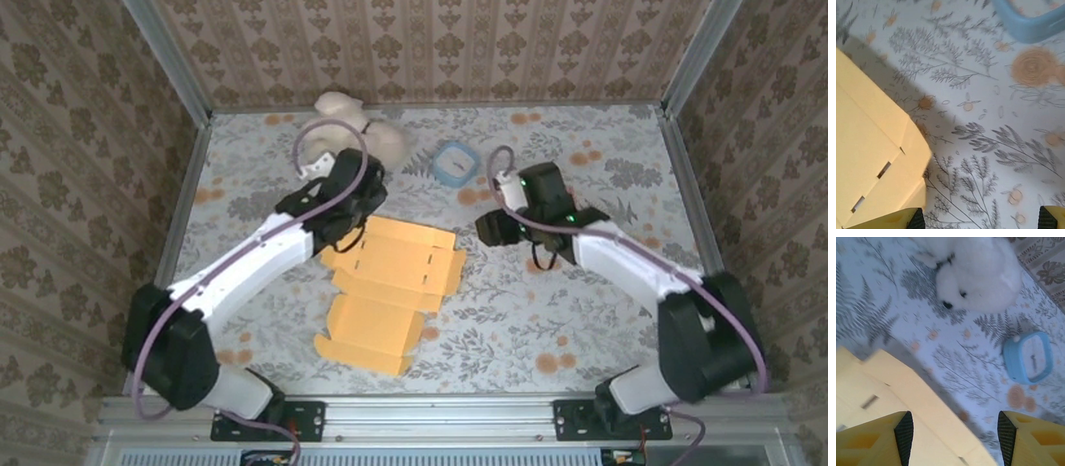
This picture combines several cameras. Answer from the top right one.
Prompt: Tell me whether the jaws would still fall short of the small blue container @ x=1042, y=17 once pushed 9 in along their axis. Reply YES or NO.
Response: NO

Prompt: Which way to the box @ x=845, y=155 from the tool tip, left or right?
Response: left

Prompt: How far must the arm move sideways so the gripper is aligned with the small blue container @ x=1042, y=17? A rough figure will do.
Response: right: 2 in

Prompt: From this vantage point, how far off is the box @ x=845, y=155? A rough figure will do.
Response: approximately 9 in

